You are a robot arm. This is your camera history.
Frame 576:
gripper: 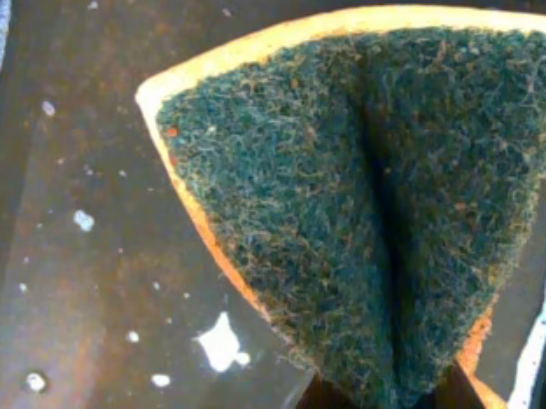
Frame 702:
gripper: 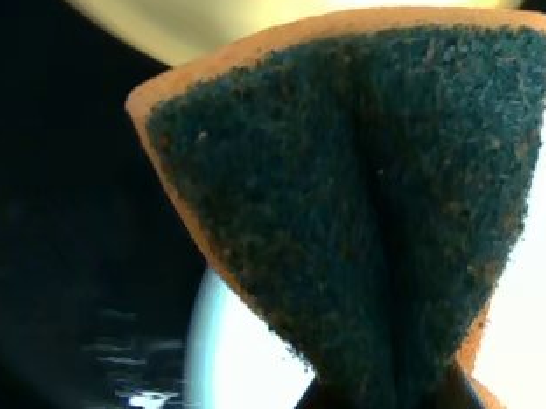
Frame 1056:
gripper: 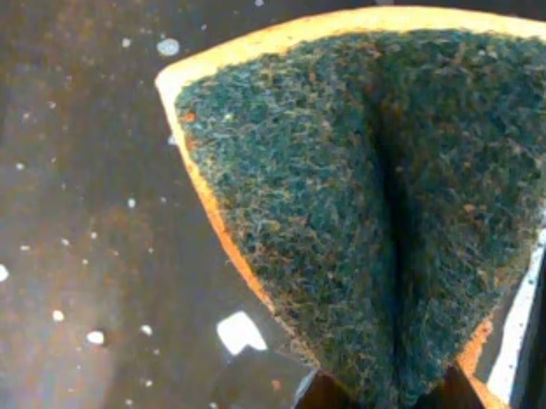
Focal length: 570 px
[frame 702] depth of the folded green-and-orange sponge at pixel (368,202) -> About 7.4 cm
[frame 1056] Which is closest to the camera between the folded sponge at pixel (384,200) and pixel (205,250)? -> The folded sponge at pixel (384,200)
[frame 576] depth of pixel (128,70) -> About 16.8 cm
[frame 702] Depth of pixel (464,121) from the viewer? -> About 7.0 cm
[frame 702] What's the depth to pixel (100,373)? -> About 19.3 cm
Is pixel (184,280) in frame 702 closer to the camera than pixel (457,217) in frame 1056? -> No
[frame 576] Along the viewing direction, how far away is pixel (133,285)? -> About 17.8 cm
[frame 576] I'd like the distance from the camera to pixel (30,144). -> About 17.4 cm
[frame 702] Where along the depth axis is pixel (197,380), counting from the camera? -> About 19.7 cm
